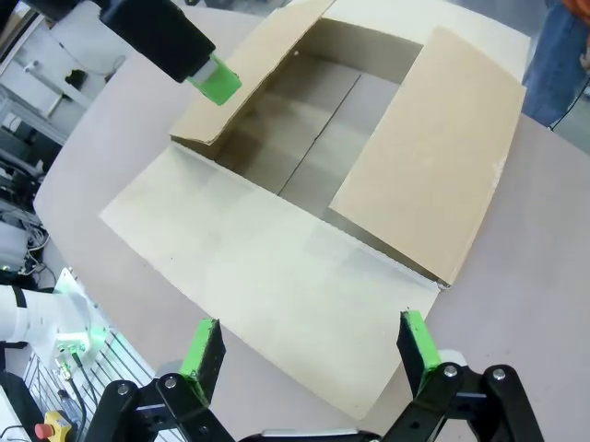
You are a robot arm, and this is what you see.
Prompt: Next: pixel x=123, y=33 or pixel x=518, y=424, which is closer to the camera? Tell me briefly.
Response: Going with pixel x=518, y=424.

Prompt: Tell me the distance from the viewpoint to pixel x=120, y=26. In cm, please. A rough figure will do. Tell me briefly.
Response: Depth: 12 cm.

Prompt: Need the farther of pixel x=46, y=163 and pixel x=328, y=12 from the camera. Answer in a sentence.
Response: It would be pixel x=46, y=163.

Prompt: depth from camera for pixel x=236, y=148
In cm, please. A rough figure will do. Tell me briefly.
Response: Looks like 48 cm.

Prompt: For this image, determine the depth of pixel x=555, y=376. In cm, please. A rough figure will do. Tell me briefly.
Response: 29 cm, roughly.

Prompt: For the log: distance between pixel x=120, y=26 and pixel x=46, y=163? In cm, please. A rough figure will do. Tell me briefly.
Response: Around 204 cm, point to point.

